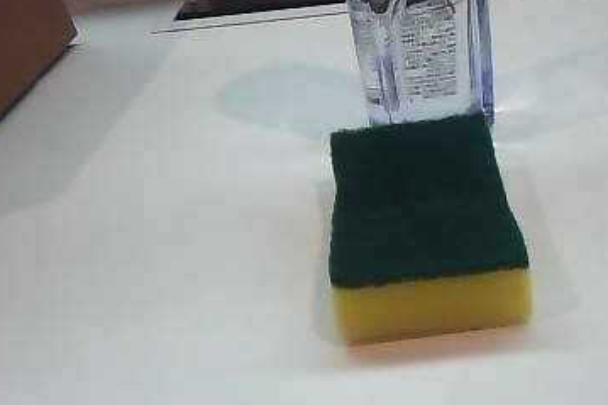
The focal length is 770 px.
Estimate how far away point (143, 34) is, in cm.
54.4
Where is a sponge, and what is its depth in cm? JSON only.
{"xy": [431, 258], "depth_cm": 26.7}
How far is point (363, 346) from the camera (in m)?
0.28
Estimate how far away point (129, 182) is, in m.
0.39
